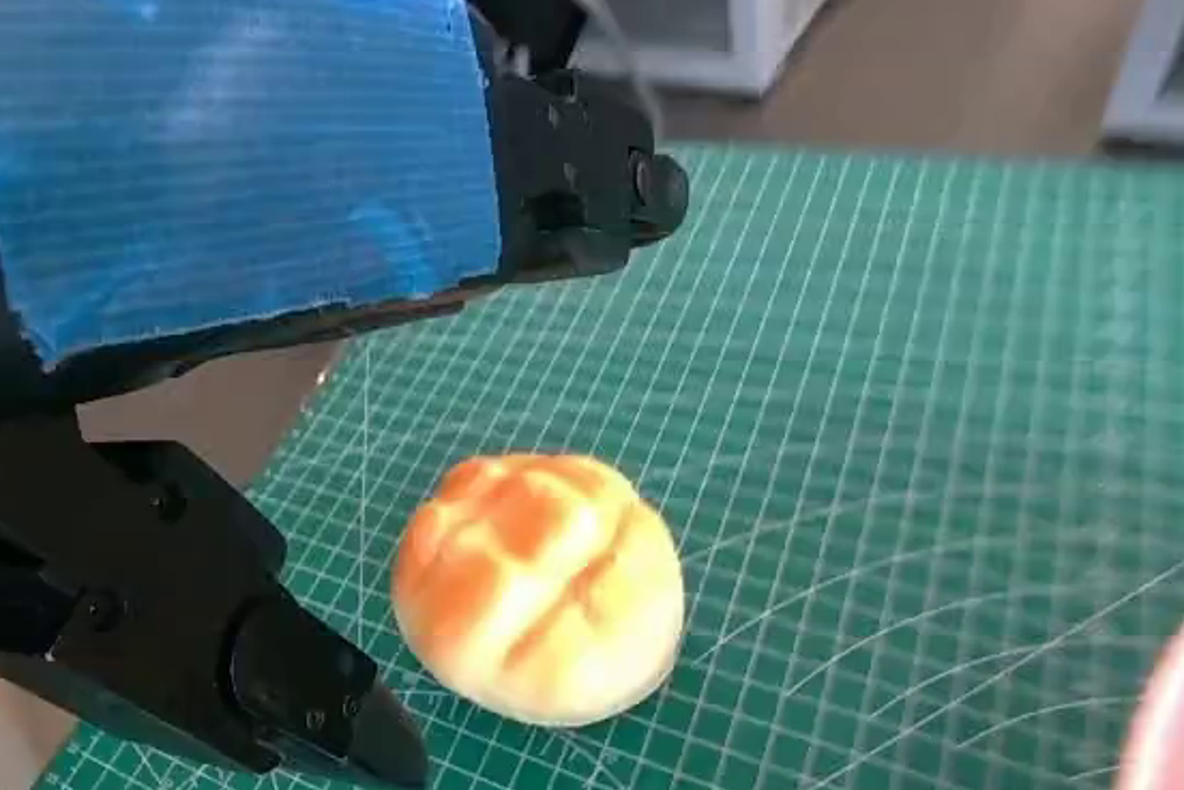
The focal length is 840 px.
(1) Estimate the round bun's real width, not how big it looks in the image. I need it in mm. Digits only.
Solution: 74
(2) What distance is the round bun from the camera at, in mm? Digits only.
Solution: 206
